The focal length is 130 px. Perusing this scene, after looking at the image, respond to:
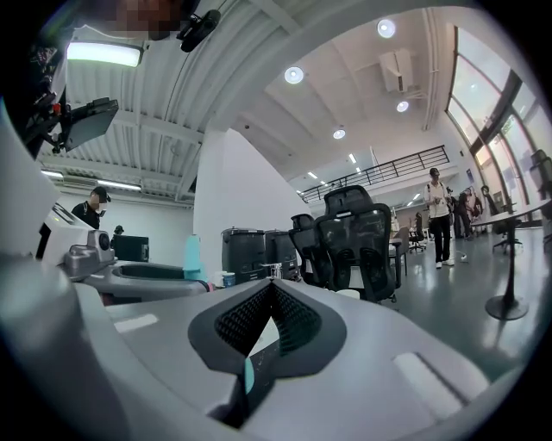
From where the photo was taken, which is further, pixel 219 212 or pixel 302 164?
pixel 302 164

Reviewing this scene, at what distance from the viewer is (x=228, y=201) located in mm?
2066

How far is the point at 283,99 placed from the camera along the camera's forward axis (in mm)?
3794

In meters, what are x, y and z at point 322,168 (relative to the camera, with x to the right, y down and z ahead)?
(2.736, -2.971, 7.309)

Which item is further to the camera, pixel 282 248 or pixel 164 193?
pixel 164 193

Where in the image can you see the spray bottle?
(191, 255)

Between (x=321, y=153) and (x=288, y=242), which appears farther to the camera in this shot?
(x=321, y=153)

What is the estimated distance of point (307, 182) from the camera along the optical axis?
850.8 centimetres

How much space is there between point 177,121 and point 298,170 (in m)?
6.615

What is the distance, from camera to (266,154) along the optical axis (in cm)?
659.9

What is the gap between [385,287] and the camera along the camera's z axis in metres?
0.631

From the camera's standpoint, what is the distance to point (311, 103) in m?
3.908

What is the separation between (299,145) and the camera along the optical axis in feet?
20.110

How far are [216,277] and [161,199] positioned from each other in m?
4.446

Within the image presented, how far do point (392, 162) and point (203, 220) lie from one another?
692.8 centimetres

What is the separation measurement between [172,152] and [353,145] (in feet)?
23.407

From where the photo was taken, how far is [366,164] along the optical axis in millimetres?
6535

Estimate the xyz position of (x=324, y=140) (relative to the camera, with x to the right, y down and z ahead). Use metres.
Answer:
(2.420, -3.873, 5.775)
